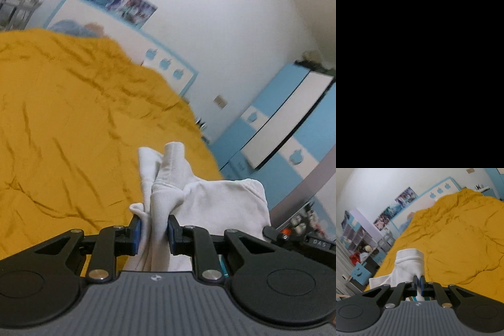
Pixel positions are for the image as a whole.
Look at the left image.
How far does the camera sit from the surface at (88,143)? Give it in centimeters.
44.2 centimeters
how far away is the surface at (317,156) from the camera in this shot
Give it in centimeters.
129.7 centimeters
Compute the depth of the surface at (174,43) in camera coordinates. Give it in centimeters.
157.8 centimeters
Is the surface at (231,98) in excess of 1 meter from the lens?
Yes
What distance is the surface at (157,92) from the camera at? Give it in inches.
50.8 inches
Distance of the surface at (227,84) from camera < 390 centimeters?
Yes
